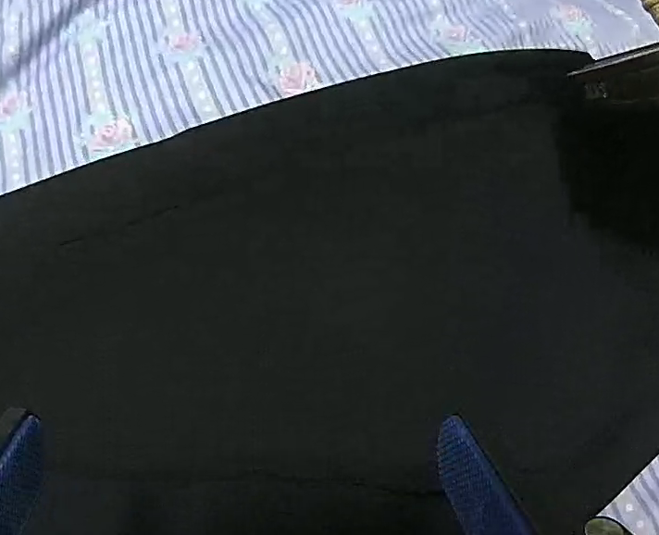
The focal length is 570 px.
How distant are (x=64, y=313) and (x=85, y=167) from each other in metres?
0.07

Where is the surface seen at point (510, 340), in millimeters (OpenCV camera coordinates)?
(76, 30, 229)

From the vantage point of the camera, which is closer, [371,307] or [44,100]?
[371,307]

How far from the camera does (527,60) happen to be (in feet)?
0.95

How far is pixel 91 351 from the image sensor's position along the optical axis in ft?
0.66

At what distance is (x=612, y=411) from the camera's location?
223 millimetres

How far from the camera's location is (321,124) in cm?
25.6

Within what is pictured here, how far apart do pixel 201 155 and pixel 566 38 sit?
252 millimetres

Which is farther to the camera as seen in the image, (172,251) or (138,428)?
(172,251)

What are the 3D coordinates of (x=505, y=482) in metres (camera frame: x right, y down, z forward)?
(0.031, 0.037, 0.091)

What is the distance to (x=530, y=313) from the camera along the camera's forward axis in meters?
0.23

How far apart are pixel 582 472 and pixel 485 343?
0.07 metres

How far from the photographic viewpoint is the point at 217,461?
193 millimetres

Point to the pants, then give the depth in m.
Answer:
(213, 338), 0.213 m

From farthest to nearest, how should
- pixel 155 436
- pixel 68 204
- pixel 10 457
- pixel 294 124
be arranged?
pixel 294 124, pixel 68 204, pixel 155 436, pixel 10 457

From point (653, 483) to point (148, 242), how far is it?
247 mm

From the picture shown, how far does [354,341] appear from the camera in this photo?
0.22 metres

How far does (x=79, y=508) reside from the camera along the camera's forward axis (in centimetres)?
17.6
